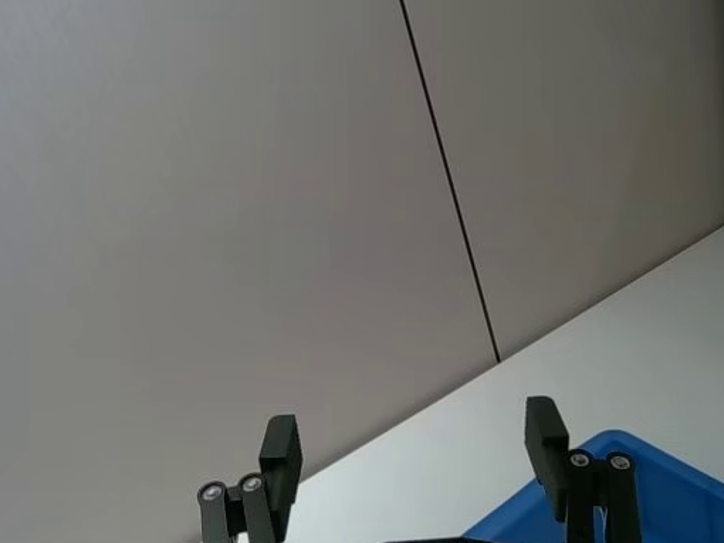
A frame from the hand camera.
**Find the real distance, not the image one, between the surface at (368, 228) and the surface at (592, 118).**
My estimate is 29.5 centimetres.

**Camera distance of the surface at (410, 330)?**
Depth: 56.8 centimetres.

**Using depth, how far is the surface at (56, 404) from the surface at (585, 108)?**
Roughly 57.9 centimetres in a straight line.

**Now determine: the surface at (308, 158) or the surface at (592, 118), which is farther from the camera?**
The surface at (592, 118), by depth.

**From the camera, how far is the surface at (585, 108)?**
The surface at (585, 108) sits about 59.7 centimetres away.

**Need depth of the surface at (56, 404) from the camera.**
The camera is 44.7 centimetres from the surface at (56, 404).

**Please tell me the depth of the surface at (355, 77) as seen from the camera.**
48.7 centimetres.

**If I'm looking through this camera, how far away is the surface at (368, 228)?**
I'd estimate 52.4 centimetres.

